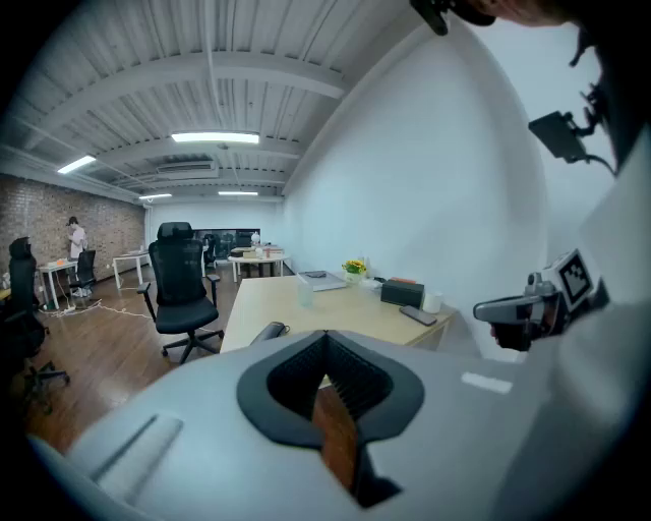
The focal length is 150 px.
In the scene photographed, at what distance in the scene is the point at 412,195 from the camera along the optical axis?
83.5 cm

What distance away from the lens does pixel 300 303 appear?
0.731 meters

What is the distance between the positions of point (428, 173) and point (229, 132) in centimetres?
219.1

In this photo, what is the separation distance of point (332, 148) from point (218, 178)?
3.412 metres

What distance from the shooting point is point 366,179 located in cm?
122.3

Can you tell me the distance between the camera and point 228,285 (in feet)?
9.546

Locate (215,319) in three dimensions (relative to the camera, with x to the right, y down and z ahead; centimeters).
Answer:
(-92.9, 50.8, 107.5)

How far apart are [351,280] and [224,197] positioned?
4.922 metres

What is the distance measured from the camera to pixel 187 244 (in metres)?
1.125

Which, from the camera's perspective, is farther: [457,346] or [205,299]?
[205,299]

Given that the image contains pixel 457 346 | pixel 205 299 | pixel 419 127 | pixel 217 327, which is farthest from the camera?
pixel 217 327

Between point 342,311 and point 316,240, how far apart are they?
1713mm

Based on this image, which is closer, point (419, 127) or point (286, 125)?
point (419, 127)

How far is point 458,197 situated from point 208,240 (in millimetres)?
4995

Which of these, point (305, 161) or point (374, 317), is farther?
point (305, 161)

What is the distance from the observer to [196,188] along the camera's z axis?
360.9cm

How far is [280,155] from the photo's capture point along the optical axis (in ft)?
8.728

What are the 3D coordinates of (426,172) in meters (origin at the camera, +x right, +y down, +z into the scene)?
(0.579, -0.496, 0.719)

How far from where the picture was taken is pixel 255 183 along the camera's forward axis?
4.430 meters

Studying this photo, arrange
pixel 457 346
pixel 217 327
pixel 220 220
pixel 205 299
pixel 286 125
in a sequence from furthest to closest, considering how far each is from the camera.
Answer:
1. pixel 220 220
2. pixel 286 125
3. pixel 217 327
4. pixel 205 299
5. pixel 457 346

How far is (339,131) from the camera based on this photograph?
1.573 meters

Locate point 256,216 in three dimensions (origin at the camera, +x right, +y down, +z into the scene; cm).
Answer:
(-228.7, -141.0, 473.7)

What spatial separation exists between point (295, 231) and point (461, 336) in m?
3.333
